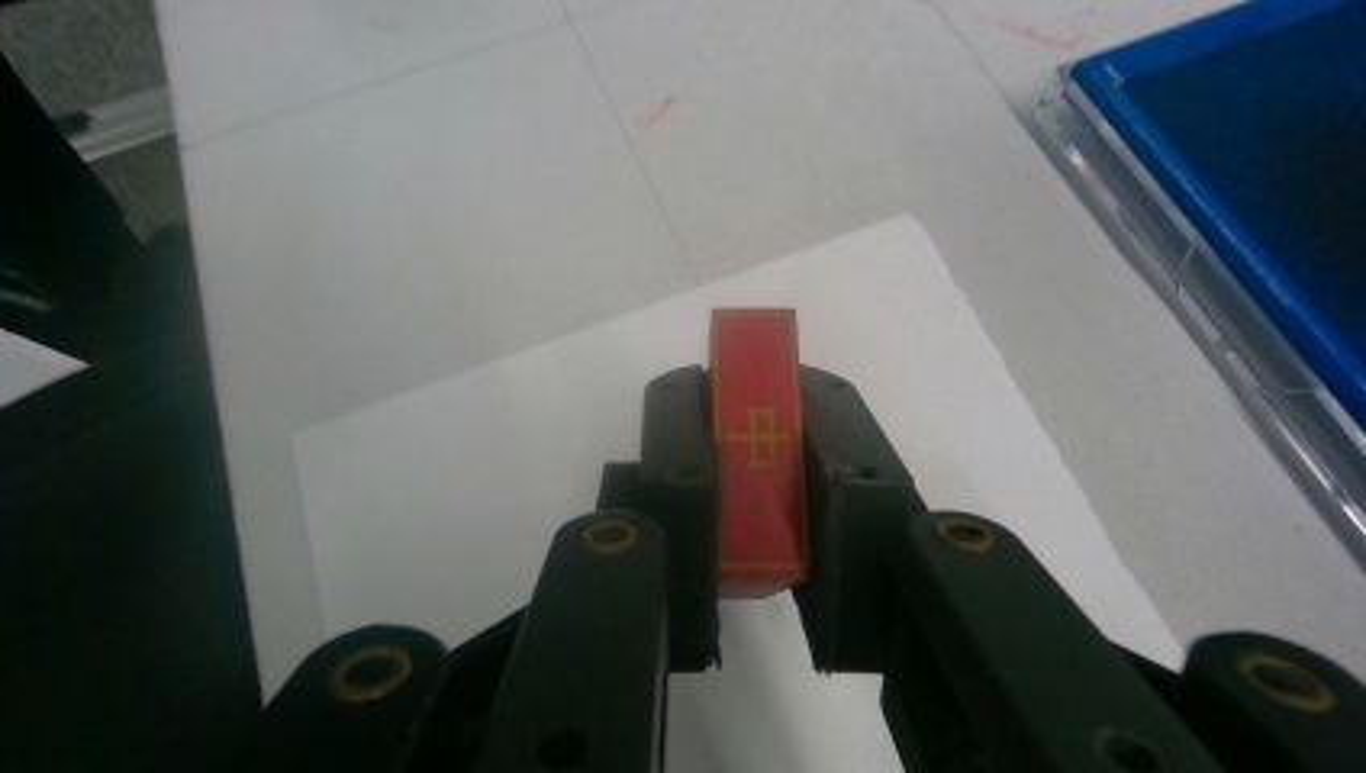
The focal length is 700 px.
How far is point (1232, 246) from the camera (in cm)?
13.8
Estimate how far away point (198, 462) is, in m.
0.160
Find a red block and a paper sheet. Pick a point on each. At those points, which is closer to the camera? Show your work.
Red block: at (758, 442), depth ≈ 8.8 cm
Paper sheet: at (484, 468), depth ≈ 14.5 cm
Comparison: 8.8 < 14.5
Answer: red block
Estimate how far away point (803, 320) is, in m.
0.154
